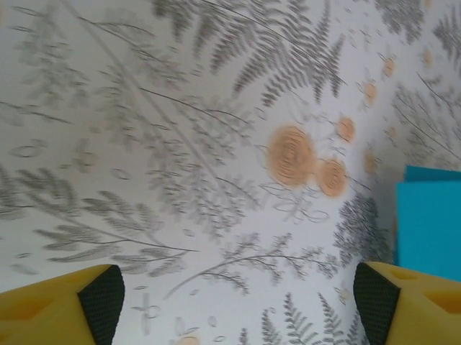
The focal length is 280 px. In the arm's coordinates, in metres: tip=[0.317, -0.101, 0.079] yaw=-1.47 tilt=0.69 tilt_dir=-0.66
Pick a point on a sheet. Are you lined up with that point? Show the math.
Sheet: pixel (428, 223)
Where the gripper would land if it went straight down: (176, 240)
Gap right in the picture ~ 0.157 m
Gap up in the picture ~ 0.001 m
Picture right, in the arm's axes = (cos(yaw), sin(yaw)) = (cos(-1.47), sin(-1.47)) = (0.101, -0.995)
Picture up, in the arm's axes = (-sin(yaw), cos(yaw)) = (0.995, 0.101)
Move = gap right * picture right + gap up * picture up = 0.157 * (0.101, -0.995) + 0.001 * (0.995, 0.101) = (0.017, -0.156) m
Goal = tip + move = (0.317, -0.101) + (0.017, -0.156) = (0.334, -0.257) m
Length of the move = sqrt(0.017**2 + (-0.156)**2) = 0.157 m
Lined up (within 0.02 m)? 0.157 >= 0.02, so no
